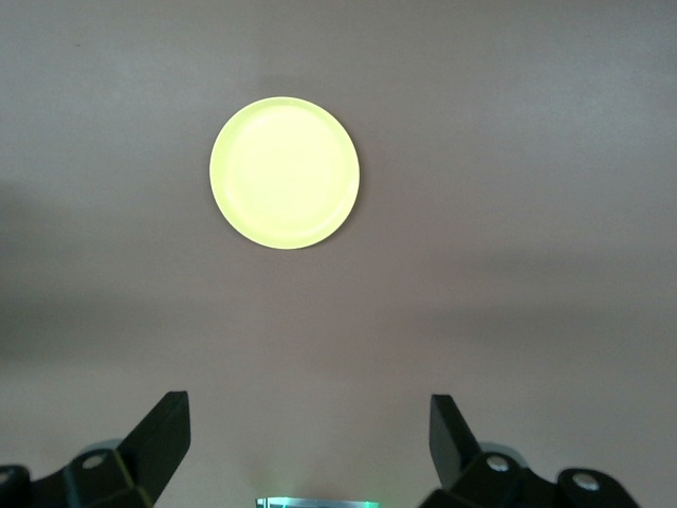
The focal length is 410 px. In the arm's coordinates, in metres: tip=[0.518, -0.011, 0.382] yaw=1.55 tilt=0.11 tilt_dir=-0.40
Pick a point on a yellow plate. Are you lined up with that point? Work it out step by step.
Yellow plate: at (282, 166)
Where the gripper would land: (341, 239)
Error right in the picture: about -0.071 m
Error up in the picture: about 0.095 m
Picture right, in the arm's axes = (cos(yaw), sin(yaw)) = (cos(1.55), sin(1.55)) = (0.021, 1.000)
Picture up, in the arm's axes = (-sin(yaw), cos(yaw)) = (-1.000, 0.021)
Move = error right * picture right + error up * picture up = -0.071 * (0.021, 1.000) + 0.095 * (-1.000, 0.021) = (-0.096, -0.069) m
New position = tip + move = (0.518, -0.011) + (-0.096, -0.069) = (0.422, -0.080) m
Length of the move = sqrt((-0.096)^2 + (-0.069)^2) = 0.118 m
Lined up (within 0.02 m)? 0.118 >= 0.02, so no
